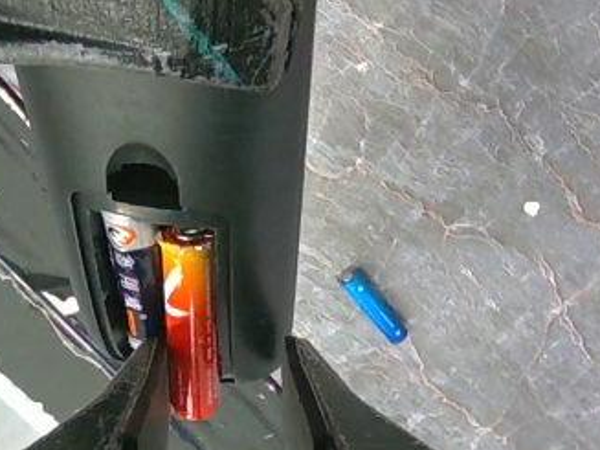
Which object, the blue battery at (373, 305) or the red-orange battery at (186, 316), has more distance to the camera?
The blue battery, it's more distant.
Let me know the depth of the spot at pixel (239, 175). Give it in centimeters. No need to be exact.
Maybe 11 cm.
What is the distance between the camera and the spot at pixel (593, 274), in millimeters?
Looks like 337 mm.
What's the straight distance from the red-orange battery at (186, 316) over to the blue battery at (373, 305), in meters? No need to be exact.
roughly 0.21 m
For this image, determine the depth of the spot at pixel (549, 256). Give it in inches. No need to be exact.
Roughly 13 in from the viewpoint.
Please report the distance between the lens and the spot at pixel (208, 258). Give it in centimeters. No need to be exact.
Roughly 12 cm.
